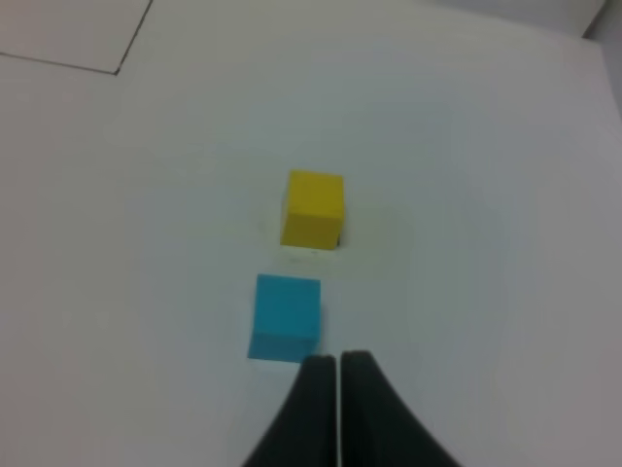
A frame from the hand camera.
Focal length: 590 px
Q: Could you estimate how far the point at (179, 313) is from the camera?
1: 59.8cm
2: 38.7cm
3: 92.6cm
4: 25.0cm
A: 2
Q: What's the range from the camera to the point at (348, 272)?
1: 141.4cm
2: 256.1cm
3: 78.1cm
4: 43.1cm
A: 4
Q: Is the distance from the camera to the point at (219, 36) smaller than the distance from the camera to the point at (551, 284)?
1: Yes
2: No
A: 2
Q: For the point at (608, 270) and the point at (233, 58), which is farther from the camera?
1: the point at (233, 58)
2: the point at (608, 270)
A: 1
Q: What is the Euclidean distance between the point at (219, 36) and the point at (551, 284)?
1: 20.8cm
2: 37.1cm
A: 2
Q: how far away is the point at (187, 28) from the camera in this shot
1: 56.5cm
2: 91.5cm
A: 1
